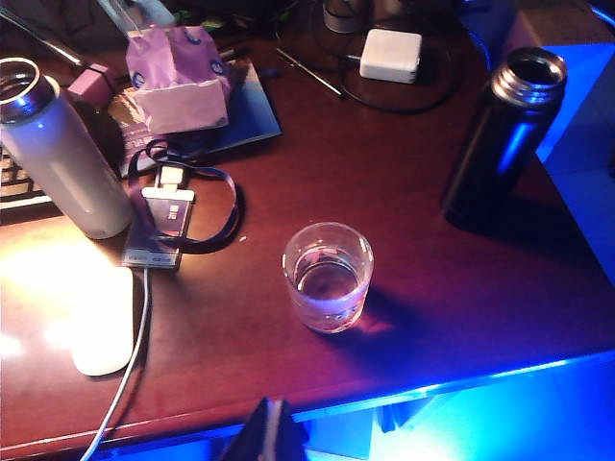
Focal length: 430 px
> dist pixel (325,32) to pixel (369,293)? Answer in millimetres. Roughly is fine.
My estimate is 439 mm.
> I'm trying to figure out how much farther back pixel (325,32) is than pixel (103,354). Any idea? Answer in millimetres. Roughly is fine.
Depth difference is 256 mm.
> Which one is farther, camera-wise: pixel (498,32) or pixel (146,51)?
Pixel (498,32) is the farther one.
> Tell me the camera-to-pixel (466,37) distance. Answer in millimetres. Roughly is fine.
I'd say 671 mm.
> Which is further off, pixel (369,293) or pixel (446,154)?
The more distant is pixel (446,154).
